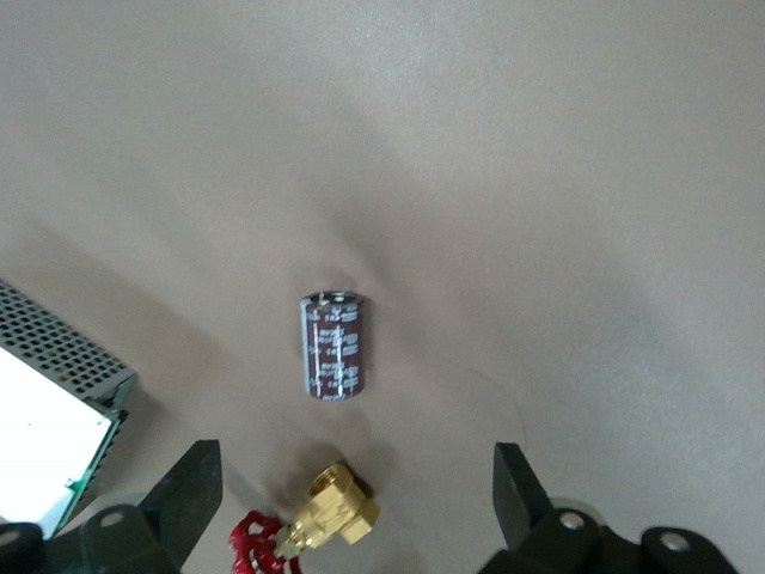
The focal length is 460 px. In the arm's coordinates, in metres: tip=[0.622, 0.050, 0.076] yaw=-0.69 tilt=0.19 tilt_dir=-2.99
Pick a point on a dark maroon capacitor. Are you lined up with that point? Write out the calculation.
Dark maroon capacitor: pixel (330, 313)
Going straight down, the gripper lands at: (385, 376)
Offset right in the picture: about -0.020 m
Offset up in the picture: about 0.042 m
Picture right, in the arm's axes = (cos(yaw), sin(yaw)) = (cos(-0.69), sin(-0.69)) = (0.771, -0.637)
Picture up, in the arm's axes = (-sin(yaw), cos(yaw)) = (0.637, 0.771)
Move = offset right * picture right + offset up * picture up = -0.020 * (0.771, -0.637) + 0.042 * (0.637, 0.771) = (0.011, 0.045) m
Goal = tip + move = (0.622, 0.050) + (0.011, 0.045) = (0.633, 0.095) m
Length of the move = sqrt(0.011^2 + 0.045^2) = 0.046 m
Lined up (within 0.02 m)? 0.046 >= 0.02, so no
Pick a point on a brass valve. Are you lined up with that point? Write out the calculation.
Brass valve: pixel (341, 508)
Going straight down, the gripper lands at: (385, 376)
Offset right in the picture: about -0.022 m
Offset up in the picture: about -0.066 m
Picture right, in the arm's axes = (cos(yaw), sin(yaw)) = (cos(-0.69), sin(-0.69)) = (0.771, -0.637)
Picture up, in the arm's axes = (-sin(yaw), cos(yaw)) = (0.637, 0.771)
Move = offset right * picture right + offset up * picture up = -0.022 * (0.771, -0.637) + (-0.066) * (0.637, 0.771) = (-0.059, -0.037) m
Goal = tip + move = (0.622, 0.050) + (-0.059, -0.037) = (0.563, 0.013) m
Length of the move = sqrt((-0.059)^2 + (-0.037)^2) = 0.070 m
Lined up (within 0.02 m)? 0.070 >= 0.02, so no
